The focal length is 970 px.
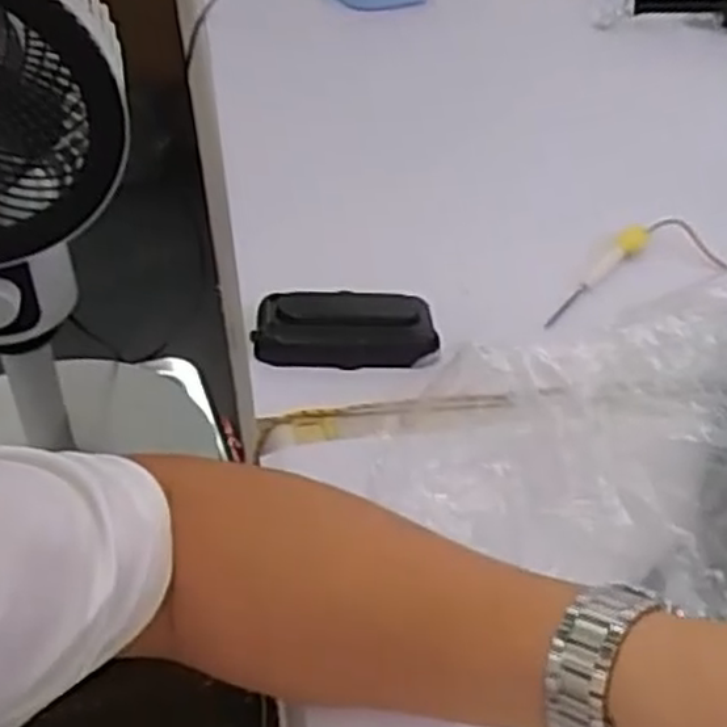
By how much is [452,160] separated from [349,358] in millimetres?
522

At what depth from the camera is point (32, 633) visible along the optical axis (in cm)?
32.9

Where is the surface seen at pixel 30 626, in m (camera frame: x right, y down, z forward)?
(-0.113, 0.089, 0.328)

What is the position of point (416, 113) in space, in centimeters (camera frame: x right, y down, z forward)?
(5.7, -26.8, 102.8)

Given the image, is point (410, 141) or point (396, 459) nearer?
point (396, 459)

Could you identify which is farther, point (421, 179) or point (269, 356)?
point (421, 179)

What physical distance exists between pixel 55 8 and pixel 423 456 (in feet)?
0.993

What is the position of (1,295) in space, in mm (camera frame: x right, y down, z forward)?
(-240, -45, 635)

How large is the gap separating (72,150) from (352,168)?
1.729ft

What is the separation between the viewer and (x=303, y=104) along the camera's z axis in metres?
1.037

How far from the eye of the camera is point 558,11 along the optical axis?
1048 millimetres

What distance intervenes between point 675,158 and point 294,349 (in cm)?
55.2

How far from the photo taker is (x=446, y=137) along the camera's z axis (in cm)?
103.5

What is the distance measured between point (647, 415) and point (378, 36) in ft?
2.218

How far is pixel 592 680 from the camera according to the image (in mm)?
308

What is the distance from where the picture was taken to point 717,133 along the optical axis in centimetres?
91.8

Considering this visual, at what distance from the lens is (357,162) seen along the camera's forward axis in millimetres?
1055

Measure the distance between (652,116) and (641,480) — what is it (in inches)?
24.03

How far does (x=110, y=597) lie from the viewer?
361 millimetres

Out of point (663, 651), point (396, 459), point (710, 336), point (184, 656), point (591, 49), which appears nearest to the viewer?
point (663, 651)

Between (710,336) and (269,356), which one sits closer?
(710,336)

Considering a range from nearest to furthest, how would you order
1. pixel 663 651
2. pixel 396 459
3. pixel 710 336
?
pixel 663 651 < pixel 710 336 < pixel 396 459

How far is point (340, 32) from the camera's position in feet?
3.320
